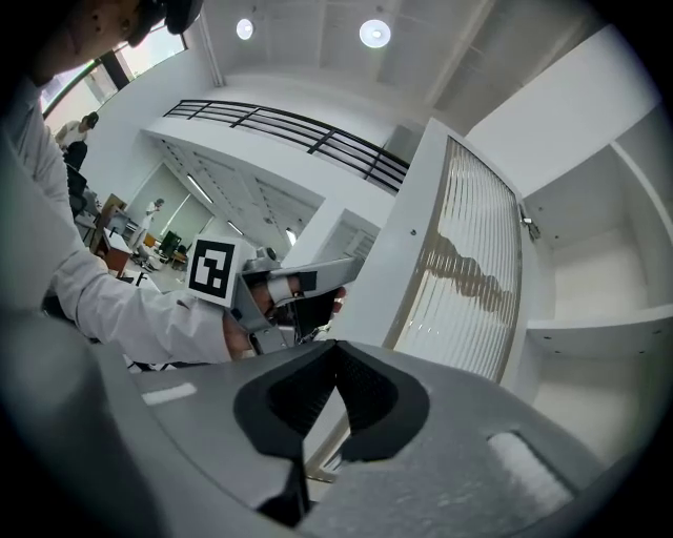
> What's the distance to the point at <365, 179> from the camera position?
About 182.8 cm.
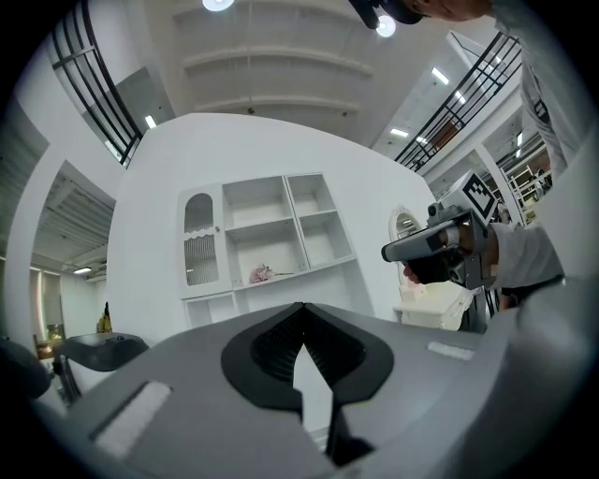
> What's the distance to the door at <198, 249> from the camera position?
About 64.6 cm.
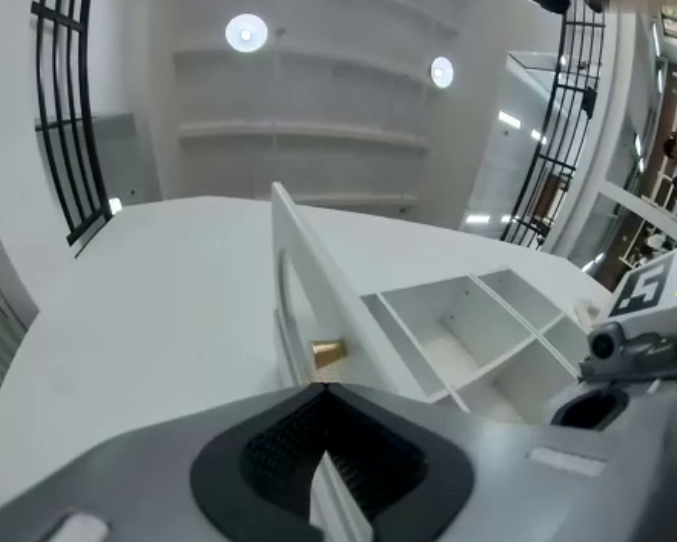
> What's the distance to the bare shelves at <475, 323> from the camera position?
About 76.7 cm.
